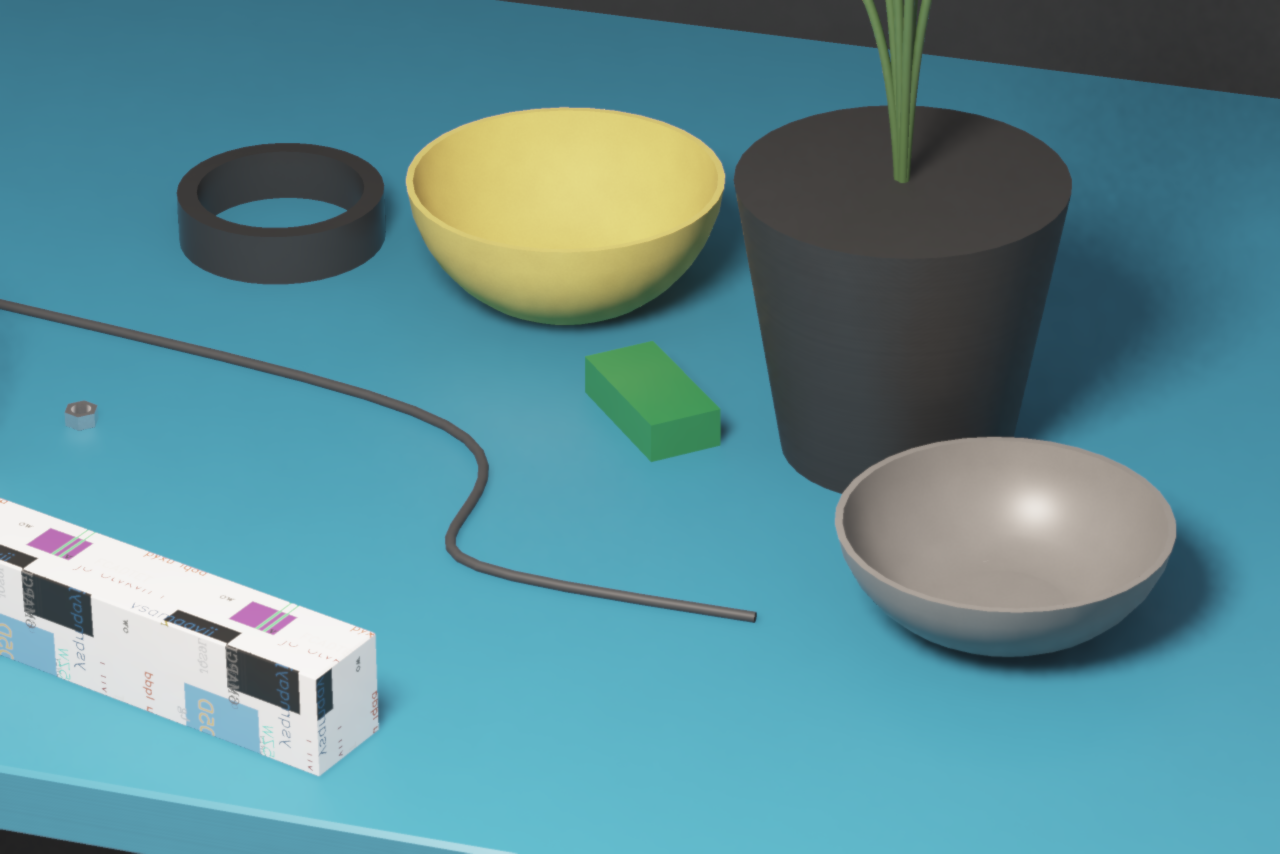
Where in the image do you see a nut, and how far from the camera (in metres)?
(81,415), 2.083 metres

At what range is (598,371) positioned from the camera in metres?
2.093

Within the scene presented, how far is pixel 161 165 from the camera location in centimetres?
230.2

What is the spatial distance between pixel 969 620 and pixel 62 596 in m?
0.350

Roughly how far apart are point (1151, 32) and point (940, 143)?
35.2 cm

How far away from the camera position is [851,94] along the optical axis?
236.6 cm

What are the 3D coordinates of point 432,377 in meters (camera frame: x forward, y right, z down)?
(2.125, -0.090, -0.021)

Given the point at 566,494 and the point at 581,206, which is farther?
the point at 581,206

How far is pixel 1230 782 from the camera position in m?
1.852

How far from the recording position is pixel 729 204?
7.434 feet

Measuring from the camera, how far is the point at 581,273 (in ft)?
6.924

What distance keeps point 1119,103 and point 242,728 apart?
677 millimetres

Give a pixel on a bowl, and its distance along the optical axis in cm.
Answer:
(1004,542), 198.8 cm

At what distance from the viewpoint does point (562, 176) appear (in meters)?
2.228

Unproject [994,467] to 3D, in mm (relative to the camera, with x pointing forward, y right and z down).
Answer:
(1994, 144, 16)

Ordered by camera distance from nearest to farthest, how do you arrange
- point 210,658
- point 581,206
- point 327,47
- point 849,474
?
1. point 210,658
2. point 849,474
3. point 581,206
4. point 327,47

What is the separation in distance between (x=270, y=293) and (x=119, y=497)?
0.186m

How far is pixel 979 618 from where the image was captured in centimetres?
188.1

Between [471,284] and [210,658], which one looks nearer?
[210,658]
